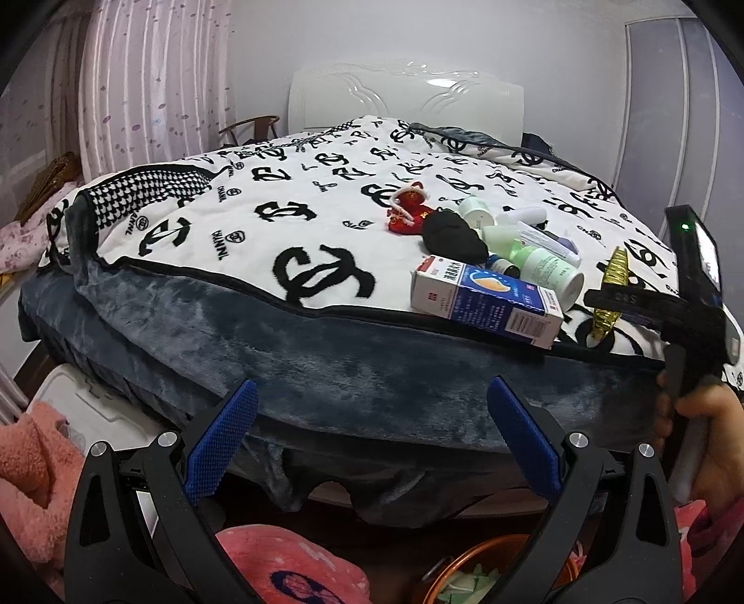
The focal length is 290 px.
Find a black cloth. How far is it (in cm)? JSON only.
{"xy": [451, 237], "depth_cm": 28.5}
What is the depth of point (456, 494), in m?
0.217
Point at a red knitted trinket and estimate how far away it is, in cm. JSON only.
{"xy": [407, 214], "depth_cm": 33.3}
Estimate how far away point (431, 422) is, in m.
0.175
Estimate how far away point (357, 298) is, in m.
0.243
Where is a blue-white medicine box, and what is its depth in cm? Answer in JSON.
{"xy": [484, 302], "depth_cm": 19.0}
